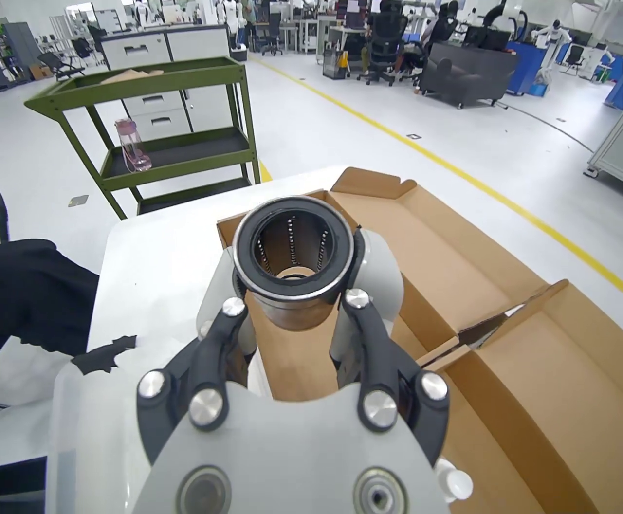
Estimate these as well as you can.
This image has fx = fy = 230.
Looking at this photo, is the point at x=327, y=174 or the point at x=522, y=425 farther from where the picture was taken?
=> the point at x=327, y=174
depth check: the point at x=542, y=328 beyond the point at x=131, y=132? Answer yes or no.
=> no
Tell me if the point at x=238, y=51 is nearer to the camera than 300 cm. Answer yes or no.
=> no
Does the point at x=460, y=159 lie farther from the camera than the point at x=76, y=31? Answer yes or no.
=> no
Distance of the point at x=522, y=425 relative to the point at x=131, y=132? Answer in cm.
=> 135.3 cm
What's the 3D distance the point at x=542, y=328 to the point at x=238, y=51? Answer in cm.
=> 637.1 cm
